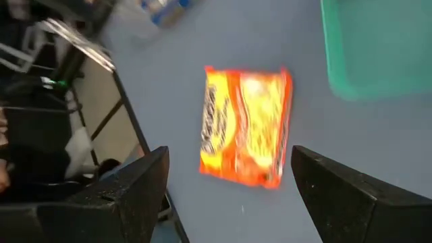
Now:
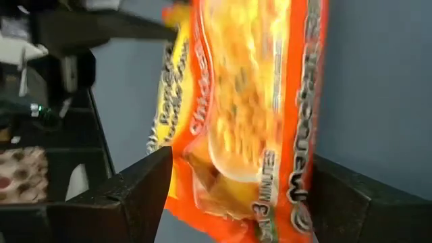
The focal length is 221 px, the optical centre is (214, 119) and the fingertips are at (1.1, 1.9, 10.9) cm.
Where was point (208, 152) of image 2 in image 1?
[248, 153]
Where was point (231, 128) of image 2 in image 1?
[259, 147]
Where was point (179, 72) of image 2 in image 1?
[224, 114]
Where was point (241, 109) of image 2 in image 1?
[263, 140]
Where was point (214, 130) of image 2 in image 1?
[251, 146]
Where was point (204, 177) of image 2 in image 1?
[243, 161]
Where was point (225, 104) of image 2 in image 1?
[256, 137]
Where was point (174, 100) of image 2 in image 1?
[221, 126]
